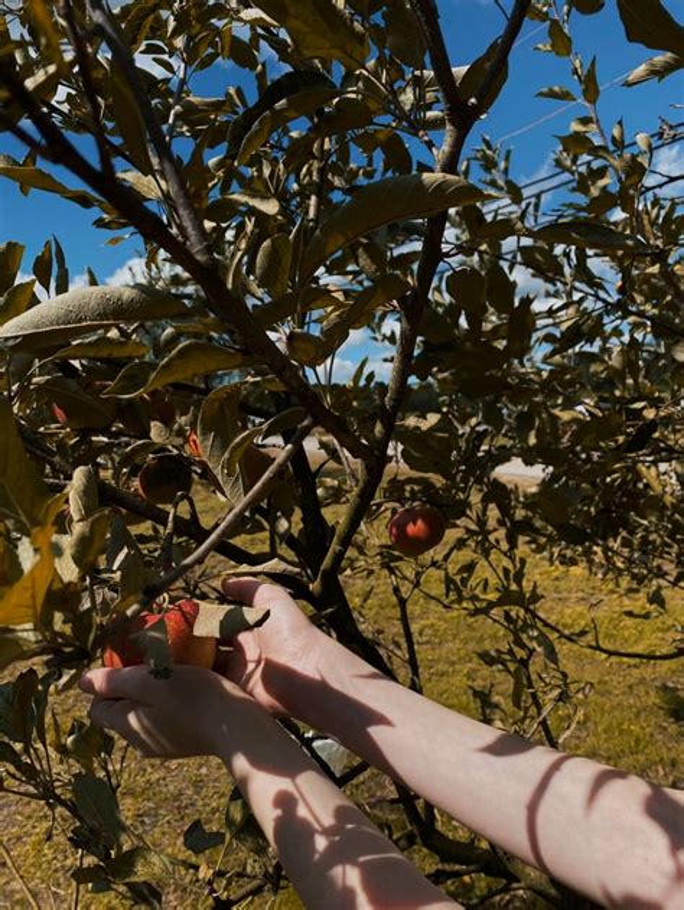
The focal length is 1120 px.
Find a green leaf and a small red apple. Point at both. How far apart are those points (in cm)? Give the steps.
Green leaf: at (386, 211), depth ≈ 51.7 cm
Small red apple: at (175, 633), depth ≈ 79.2 cm
Gap across the image ≈ 27.6 cm
Depth gap = 79.2 − 51.7 = 27.5 cm
Distance = √(gap across the image² + depth gap²) = √(27.6² + 27.5²) = 39.0 cm
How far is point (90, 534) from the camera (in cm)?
53.2
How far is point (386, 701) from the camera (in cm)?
78.5
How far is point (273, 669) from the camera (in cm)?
82.5
